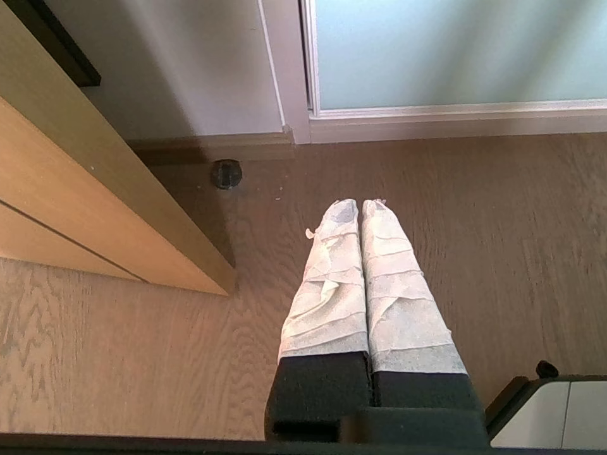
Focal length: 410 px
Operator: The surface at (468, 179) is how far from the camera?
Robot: 0.803 m
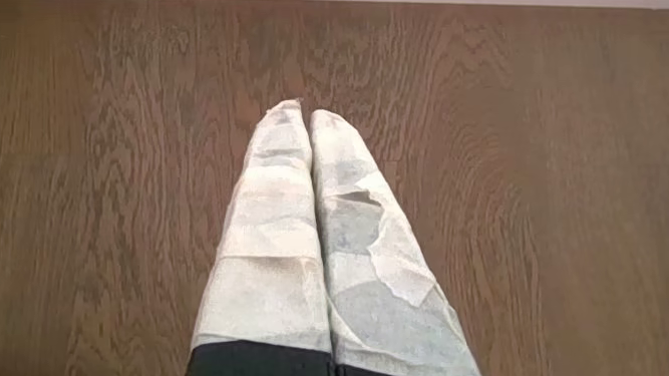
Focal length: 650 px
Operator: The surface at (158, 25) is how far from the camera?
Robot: 0.799 m
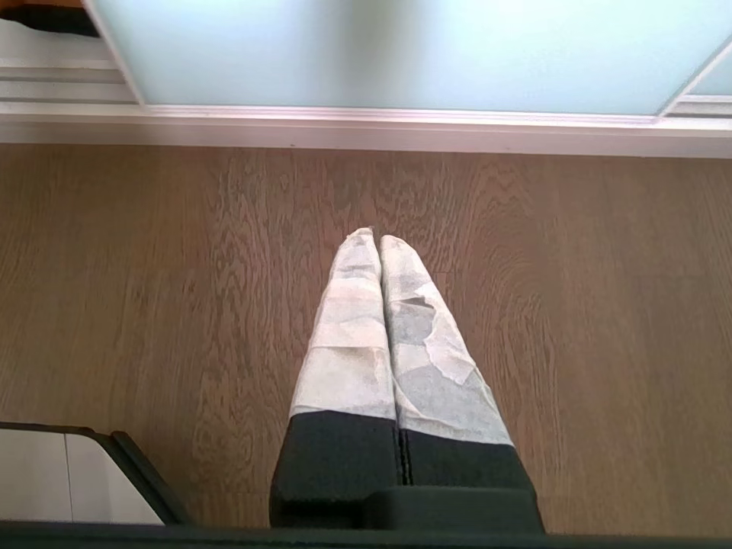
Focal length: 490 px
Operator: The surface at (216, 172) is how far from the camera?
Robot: 0.810 m
